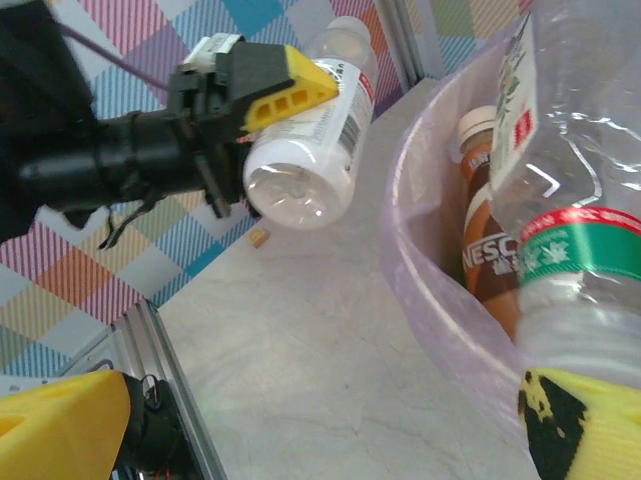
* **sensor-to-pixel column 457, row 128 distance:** 24 centimeters
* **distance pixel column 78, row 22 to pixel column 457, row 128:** 54 centimeters
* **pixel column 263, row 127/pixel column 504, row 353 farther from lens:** pixel column 263, row 127
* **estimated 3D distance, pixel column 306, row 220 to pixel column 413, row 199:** 7 centimeters
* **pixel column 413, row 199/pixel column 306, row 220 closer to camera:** pixel column 413, row 199
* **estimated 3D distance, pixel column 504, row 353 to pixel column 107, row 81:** 63 centimeters
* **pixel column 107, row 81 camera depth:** 57 centimeters
